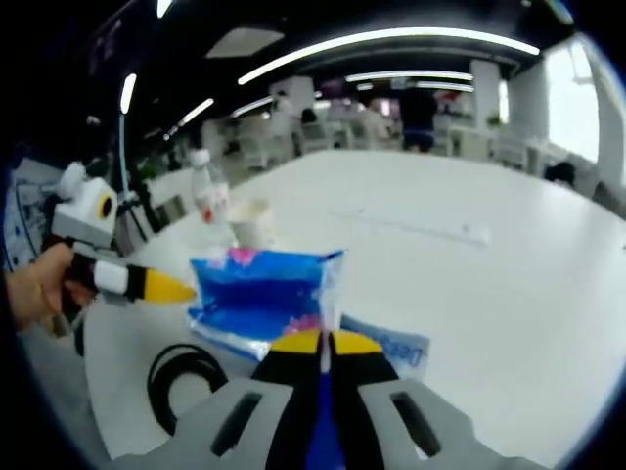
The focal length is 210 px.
Query: How far from the camera would you say the point at <365, 144> is?
Result: 221.8cm.
Query: How far apart are the point at <289, 212> and the point at <365, 144> in real space, point to point?
Result: 214.8cm.
Query: Q: distance between the point at <364, 272> and the point at <420, 315>?
Result: 9.1cm.
